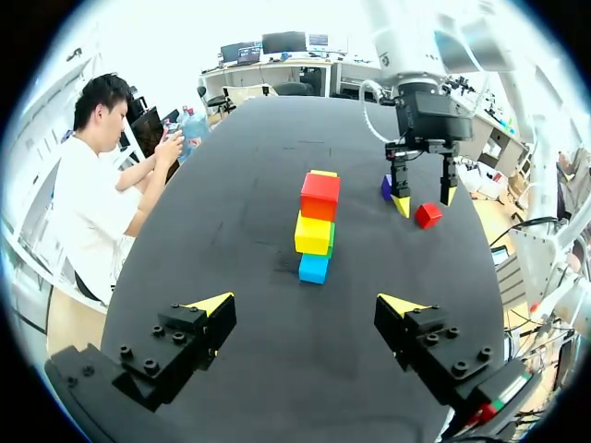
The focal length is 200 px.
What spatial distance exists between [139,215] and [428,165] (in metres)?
0.828

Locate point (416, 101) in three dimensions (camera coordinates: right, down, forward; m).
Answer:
(0.134, -0.148, 0.169)

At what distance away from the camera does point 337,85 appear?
1977mm

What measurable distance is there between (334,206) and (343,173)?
213 millimetres

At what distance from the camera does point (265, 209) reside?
30.2 cm

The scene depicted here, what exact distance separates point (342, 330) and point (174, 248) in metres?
0.271

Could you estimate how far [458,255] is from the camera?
246mm

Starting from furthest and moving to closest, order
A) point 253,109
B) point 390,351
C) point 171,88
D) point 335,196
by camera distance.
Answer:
point 171,88 > point 253,109 > point 390,351 > point 335,196

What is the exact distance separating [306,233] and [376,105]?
68.3cm

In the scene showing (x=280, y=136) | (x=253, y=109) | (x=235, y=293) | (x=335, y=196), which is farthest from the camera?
(x=253, y=109)

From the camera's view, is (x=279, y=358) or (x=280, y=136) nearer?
(x=279, y=358)

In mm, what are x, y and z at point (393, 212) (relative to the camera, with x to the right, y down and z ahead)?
(147, -22, 297)

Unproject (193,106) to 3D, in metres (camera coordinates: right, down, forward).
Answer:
(-1.284, -1.379, 1.663)

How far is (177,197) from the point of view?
32.4 centimetres

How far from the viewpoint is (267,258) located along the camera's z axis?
9.95 inches

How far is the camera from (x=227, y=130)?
47.4 centimetres

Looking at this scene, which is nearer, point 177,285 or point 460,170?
point 177,285

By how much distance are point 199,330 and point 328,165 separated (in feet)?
1.160

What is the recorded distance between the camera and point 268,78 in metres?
2.403

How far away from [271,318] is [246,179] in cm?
24.8

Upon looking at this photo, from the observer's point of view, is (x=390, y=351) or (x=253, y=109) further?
(x=253, y=109)

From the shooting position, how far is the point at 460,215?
0.294 meters

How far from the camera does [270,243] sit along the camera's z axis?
26.6cm
